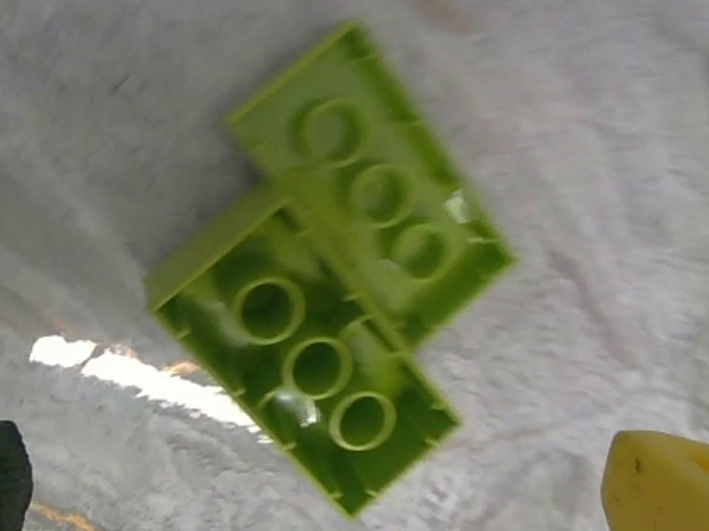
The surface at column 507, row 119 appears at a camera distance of 0.152m.
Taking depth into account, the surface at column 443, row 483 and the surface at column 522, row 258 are 0.061m apart.
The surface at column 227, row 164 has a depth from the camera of 0.132m.
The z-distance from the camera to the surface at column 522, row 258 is 0.164m.
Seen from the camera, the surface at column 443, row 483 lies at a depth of 0.175m.
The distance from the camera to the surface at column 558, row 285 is 0.170m.
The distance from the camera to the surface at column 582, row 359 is 0.180m.
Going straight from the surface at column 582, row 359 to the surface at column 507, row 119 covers 0.069m.
